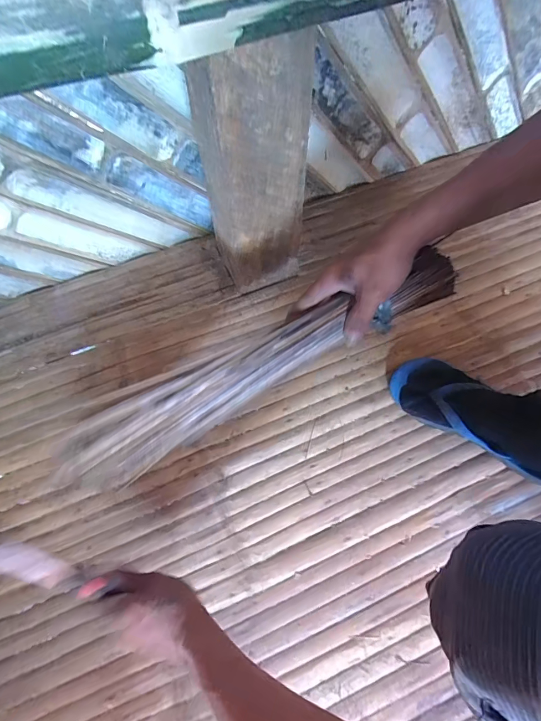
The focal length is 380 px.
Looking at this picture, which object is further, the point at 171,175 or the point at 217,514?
the point at 171,175

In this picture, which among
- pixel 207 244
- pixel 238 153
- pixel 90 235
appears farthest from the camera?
pixel 207 244

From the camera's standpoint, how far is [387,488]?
54.7cm

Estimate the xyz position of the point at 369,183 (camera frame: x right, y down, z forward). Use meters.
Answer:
(0.214, -0.381, 0.823)

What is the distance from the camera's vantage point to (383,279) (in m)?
0.369

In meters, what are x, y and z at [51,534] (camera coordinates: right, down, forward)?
(-0.301, 0.239, 0.527)

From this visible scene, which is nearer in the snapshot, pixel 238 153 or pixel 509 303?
pixel 238 153

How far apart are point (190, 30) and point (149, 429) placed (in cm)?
34.7

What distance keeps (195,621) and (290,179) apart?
0.523m

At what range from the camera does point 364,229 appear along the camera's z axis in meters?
0.770

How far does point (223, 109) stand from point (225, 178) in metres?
0.089

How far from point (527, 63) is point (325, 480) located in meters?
0.878

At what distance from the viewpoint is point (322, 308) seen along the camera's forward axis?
40.8 cm

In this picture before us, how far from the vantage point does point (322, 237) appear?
750mm

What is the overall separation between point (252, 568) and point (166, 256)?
550mm

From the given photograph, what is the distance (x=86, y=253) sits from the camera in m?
0.676

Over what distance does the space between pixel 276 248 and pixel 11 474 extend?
0.528m

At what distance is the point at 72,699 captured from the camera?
0.456 meters

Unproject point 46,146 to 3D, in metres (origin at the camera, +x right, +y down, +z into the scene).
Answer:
(-0.295, -0.282, 0.504)

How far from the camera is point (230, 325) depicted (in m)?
0.667

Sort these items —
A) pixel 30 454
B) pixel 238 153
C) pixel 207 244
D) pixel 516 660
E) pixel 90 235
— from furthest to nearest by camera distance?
1. pixel 207 244
2. pixel 90 235
3. pixel 30 454
4. pixel 238 153
5. pixel 516 660

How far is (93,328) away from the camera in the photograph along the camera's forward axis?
0.660m

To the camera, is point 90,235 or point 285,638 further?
point 90,235
